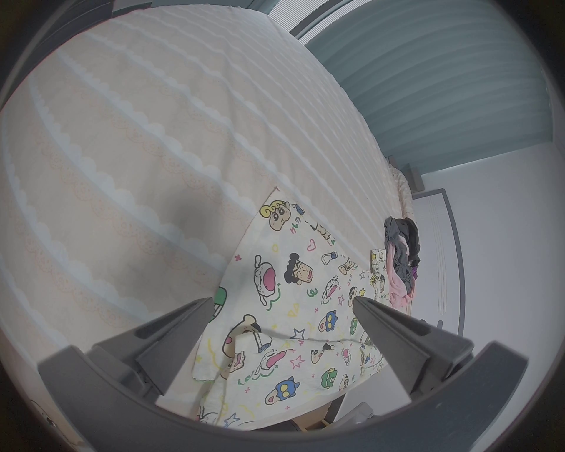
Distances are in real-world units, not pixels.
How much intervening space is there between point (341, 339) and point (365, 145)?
31.95 inches

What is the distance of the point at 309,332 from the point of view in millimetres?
211

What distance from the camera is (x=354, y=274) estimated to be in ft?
1.088

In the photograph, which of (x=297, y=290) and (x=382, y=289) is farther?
(x=382, y=289)

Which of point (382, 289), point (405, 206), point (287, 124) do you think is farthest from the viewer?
point (405, 206)

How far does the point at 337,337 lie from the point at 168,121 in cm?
45.2

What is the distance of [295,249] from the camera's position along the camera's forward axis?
224 mm

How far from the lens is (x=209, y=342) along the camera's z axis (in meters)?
0.120

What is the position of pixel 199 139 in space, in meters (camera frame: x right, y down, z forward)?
(-0.099, -0.104, 0.153)

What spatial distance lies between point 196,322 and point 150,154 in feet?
0.530

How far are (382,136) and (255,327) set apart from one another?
5.681 feet

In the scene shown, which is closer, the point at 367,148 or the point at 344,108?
the point at 344,108

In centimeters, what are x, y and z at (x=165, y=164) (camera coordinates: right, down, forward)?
(-12.0, -6.4, 12.7)

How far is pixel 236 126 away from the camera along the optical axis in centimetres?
19.1

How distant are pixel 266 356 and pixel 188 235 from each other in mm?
164

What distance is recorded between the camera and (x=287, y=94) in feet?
0.964

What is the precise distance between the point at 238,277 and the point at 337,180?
0.322 metres

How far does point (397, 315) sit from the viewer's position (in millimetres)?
55

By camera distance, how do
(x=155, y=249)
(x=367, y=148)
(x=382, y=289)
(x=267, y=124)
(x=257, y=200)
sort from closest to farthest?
(x=155, y=249)
(x=257, y=200)
(x=267, y=124)
(x=382, y=289)
(x=367, y=148)

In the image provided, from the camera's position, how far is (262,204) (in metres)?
0.200

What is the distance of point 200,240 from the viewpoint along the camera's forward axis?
141 millimetres

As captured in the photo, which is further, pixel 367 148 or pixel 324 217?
pixel 367 148

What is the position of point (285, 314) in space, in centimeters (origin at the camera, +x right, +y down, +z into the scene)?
(0.4, 12.0, 19.0)
